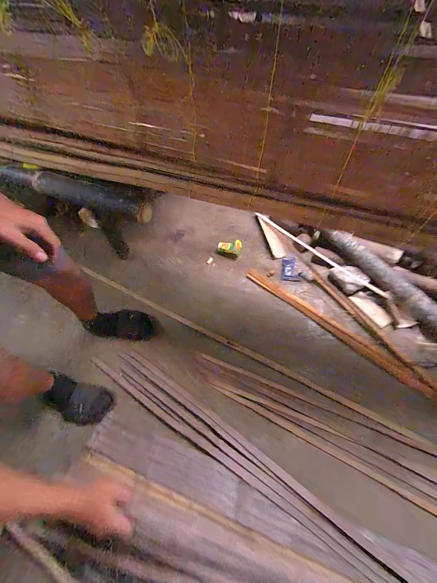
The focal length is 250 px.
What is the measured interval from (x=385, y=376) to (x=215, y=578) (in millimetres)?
748

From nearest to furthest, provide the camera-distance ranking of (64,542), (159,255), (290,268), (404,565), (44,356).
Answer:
1. (404,565)
2. (64,542)
3. (44,356)
4. (290,268)
5. (159,255)

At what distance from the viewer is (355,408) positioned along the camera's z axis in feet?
2.62

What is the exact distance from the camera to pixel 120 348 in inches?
37.29

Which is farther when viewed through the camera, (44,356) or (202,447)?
(44,356)

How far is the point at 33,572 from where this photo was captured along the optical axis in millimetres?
618

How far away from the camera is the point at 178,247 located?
4.045ft

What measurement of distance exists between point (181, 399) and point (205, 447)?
6.41 inches

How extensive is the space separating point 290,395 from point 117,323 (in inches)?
27.96

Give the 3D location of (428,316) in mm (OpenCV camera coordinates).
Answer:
(747, 88, 871)

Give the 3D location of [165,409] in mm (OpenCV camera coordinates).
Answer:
(-178, 396, 826)

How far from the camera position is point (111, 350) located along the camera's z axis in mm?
938

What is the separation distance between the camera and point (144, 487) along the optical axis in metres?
0.69

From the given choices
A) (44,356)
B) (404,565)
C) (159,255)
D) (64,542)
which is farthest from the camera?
(159,255)

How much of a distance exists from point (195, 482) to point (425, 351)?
0.88 m

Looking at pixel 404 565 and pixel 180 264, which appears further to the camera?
pixel 180 264

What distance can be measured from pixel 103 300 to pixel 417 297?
3.961 ft

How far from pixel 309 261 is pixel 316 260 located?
30mm

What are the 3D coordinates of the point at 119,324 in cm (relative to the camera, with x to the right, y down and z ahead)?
(-40.5, 13.4, 100.0)

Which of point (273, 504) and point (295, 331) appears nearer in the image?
point (273, 504)

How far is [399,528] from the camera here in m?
0.64

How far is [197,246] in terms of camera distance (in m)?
1.24

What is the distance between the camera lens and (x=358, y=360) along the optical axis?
87.0 centimetres
